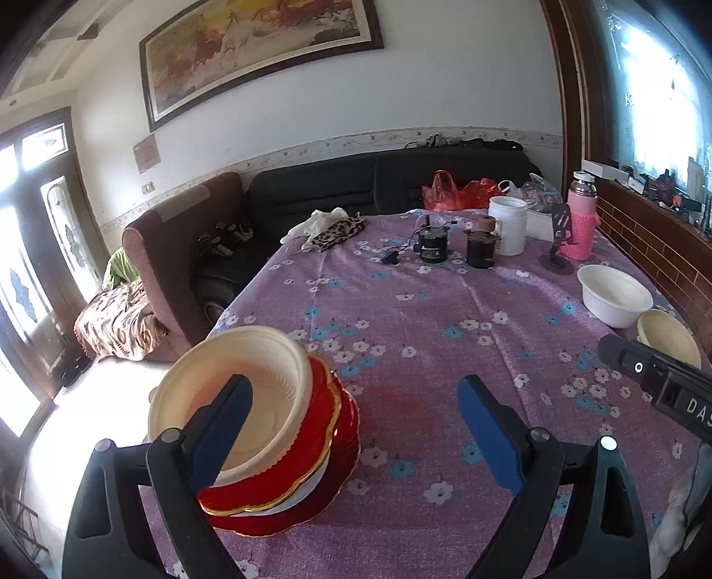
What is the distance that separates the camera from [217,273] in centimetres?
124.1

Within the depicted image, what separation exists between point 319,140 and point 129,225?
4.089 feet

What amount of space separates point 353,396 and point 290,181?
1526mm

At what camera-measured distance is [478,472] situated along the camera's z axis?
195 millimetres

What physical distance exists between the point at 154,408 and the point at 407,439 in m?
0.232

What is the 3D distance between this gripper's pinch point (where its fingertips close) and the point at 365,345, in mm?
231

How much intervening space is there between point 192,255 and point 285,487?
4.716 feet

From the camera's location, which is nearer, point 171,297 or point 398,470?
point 398,470

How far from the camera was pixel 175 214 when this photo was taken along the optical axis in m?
1.115

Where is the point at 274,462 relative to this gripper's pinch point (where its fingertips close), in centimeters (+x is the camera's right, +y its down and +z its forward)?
(-4.7, 6.0, 0.4)

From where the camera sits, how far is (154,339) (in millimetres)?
1257

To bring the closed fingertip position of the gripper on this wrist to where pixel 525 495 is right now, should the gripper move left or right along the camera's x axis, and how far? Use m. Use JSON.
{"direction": "right", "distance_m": 0.042}

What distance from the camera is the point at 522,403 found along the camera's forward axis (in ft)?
0.793

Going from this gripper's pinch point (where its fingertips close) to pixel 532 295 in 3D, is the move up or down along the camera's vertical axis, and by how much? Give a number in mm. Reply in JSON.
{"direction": "up", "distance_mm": 42}

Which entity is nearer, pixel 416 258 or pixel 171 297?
pixel 416 258

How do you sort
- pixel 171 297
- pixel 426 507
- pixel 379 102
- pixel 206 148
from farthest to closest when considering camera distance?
pixel 206 148 → pixel 379 102 → pixel 171 297 → pixel 426 507

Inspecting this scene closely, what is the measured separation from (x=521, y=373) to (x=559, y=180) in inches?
76.42

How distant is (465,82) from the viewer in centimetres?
120.0

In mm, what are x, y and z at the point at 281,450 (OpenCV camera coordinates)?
(-42, 86, 135)

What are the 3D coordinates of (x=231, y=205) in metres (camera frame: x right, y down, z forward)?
(-0.809, -0.618, 1.588)

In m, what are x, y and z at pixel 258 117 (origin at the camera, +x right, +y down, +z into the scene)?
(-0.655, -1.235, 1.466)

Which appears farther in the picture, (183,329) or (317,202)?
(317,202)

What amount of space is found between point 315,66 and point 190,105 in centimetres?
98.0

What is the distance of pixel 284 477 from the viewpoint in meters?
0.132

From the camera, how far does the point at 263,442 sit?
7.13 inches

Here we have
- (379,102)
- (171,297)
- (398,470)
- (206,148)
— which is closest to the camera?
(398,470)

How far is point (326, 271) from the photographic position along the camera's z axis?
1.773 feet
